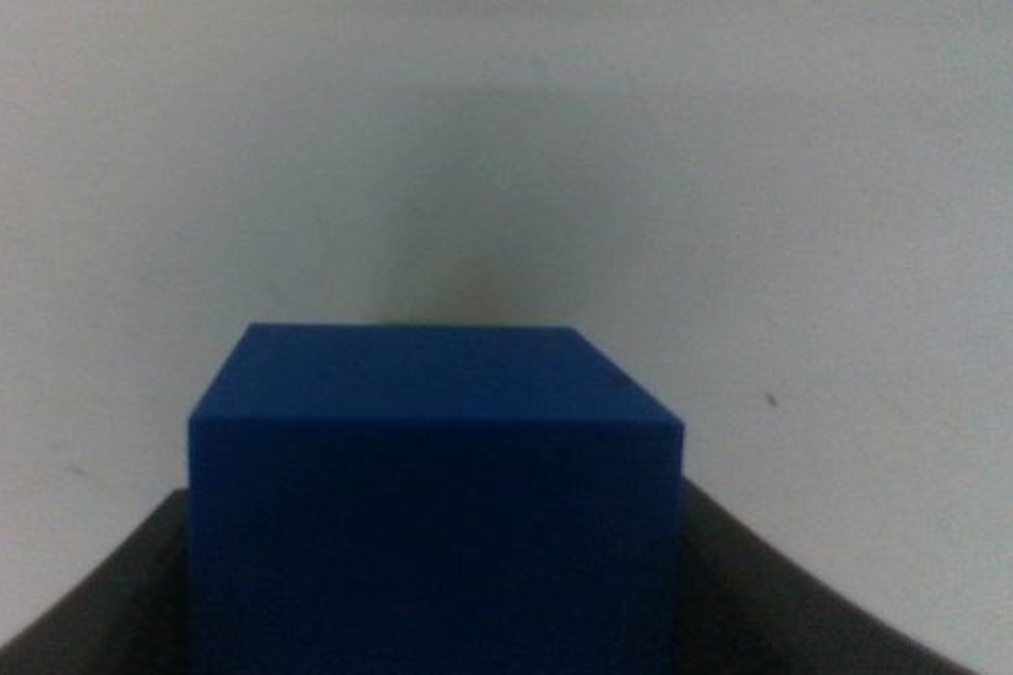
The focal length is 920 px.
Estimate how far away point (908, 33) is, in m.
0.333
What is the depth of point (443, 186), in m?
0.323
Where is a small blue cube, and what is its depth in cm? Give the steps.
Position in the image: (435, 468)
Edge pixels: (190, 499), (679, 499)
Apparent size = 679 - 190 = 489 px
Physical size ≈ 5.7 cm
Distance = focal length * physical size / apparent size = 920 * 5.7 / 489 = 10.7 cm
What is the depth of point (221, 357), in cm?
31.5
